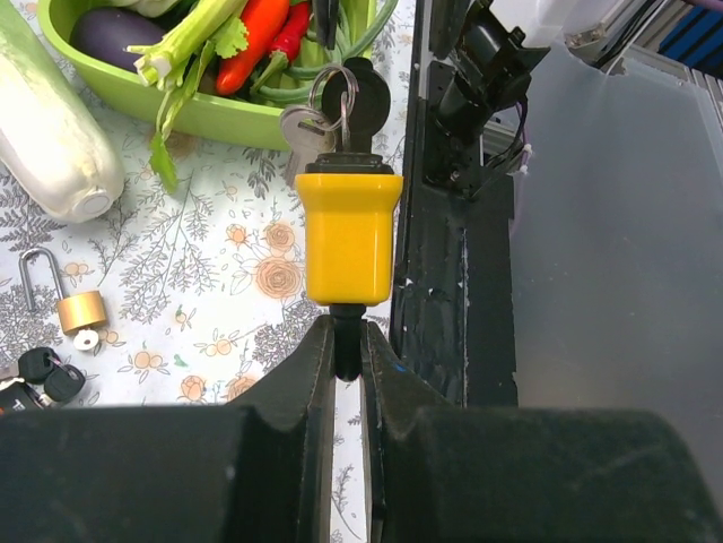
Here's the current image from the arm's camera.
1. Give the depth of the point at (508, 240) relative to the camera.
49.1 centimetres
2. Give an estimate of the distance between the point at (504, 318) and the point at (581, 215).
20.1 centimetres
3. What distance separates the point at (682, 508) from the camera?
3.0 centimetres
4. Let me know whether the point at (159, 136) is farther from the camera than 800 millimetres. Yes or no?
no
